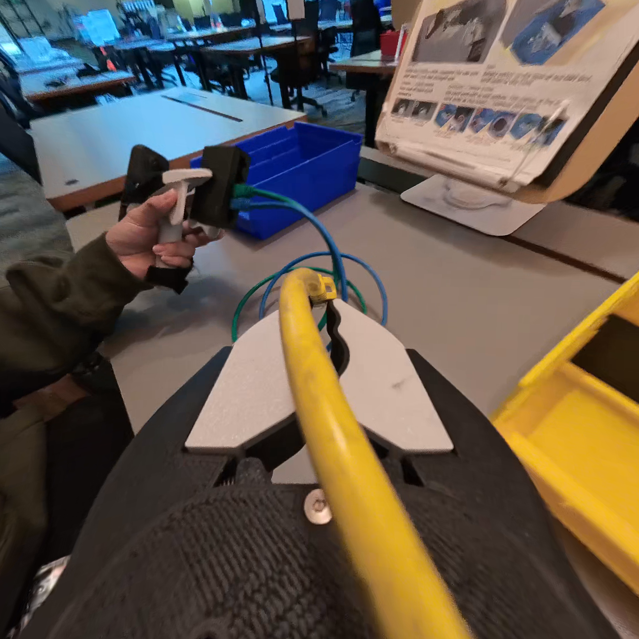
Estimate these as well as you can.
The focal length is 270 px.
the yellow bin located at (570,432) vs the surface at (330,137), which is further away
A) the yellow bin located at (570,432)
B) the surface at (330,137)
B

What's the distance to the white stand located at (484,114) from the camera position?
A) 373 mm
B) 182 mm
A

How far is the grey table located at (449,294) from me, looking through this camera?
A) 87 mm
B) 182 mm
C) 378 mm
C

